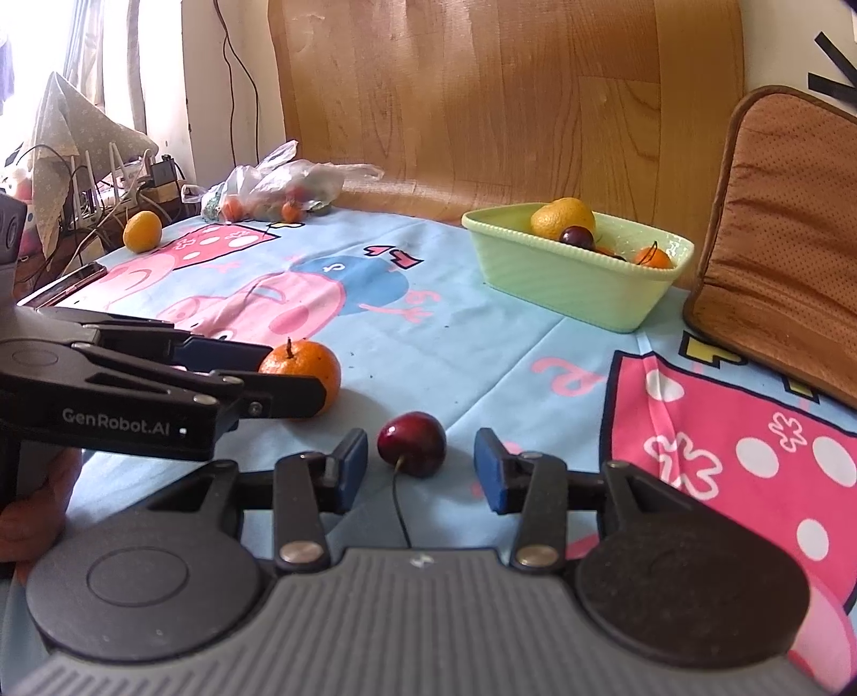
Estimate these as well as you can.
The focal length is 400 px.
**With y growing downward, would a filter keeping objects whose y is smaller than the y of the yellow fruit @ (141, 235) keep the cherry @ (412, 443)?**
no

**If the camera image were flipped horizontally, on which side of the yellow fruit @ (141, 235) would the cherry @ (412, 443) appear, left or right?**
left

